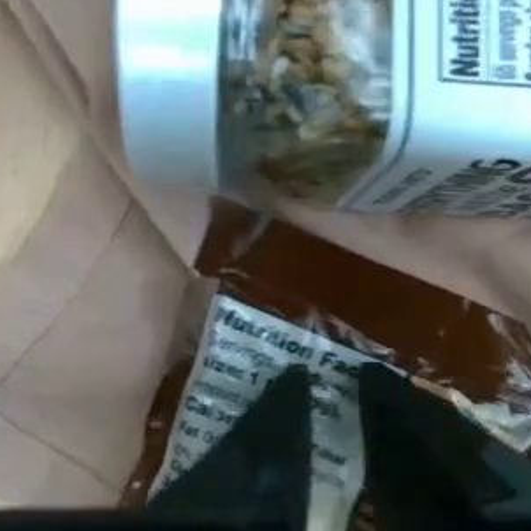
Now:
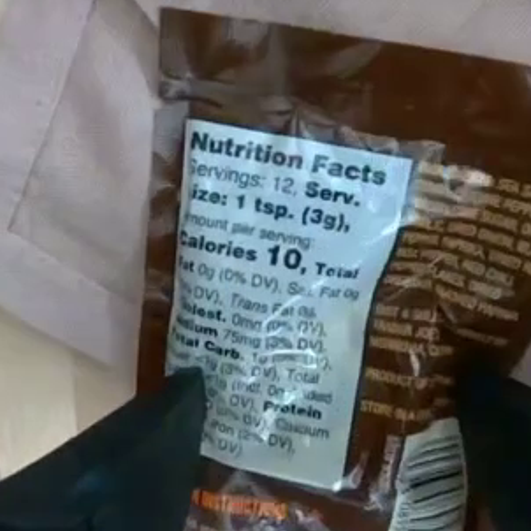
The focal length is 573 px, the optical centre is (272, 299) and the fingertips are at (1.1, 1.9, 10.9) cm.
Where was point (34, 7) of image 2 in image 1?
[60, 228]
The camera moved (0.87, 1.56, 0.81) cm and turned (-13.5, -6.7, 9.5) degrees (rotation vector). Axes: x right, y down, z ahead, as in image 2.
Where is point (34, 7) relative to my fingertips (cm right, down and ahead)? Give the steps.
Match in image 1: (60, 228)
Lens distortion: small
Corrected for the turn = (60, 228) rotated by (13.5, 6.7, -9.5) degrees = (105, 122)
Disparity in y = 122 − 7 = 115 px
Pixels from centre = 122 − 299 = -177 px
Depth = (focal length × move down − pixels from centre × move ahead) ÷ disparity = (573 × 1.56 − (-177) × 0.81) ÷ 115 = (893.88 − (-143.37)) ÷ 115 = 1037.25 ÷ 115 = 9.0 cm
Right of the camera = (x − centre x) × depth ÷ focal length = (34 − 272) × 9.0 ÷ 573 = -3.7 cm
Down from the camera = (y − centre y) × depth ÷ focal length = (7 − 299) × 9.0 ÷ 573 = -4.6 cm
Offset = (right, down, depth) − fingertips = (-3.7, -4.6, 9.0) − (1.1, 1.9, 10.9) = (-4.8, -6.5, -1.9) cm
Is that point where the fingertips would close? no
